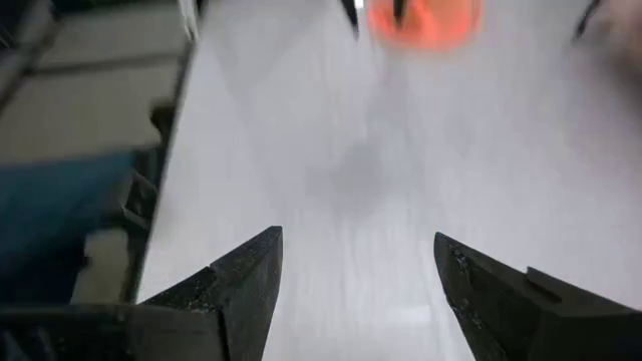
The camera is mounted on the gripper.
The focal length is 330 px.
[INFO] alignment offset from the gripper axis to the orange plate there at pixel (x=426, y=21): 13.4 cm to the right / 10.7 cm up
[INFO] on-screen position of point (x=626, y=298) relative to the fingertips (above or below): below
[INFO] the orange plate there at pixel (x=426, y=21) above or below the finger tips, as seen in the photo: above
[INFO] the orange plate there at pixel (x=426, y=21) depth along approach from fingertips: 40.6 cm
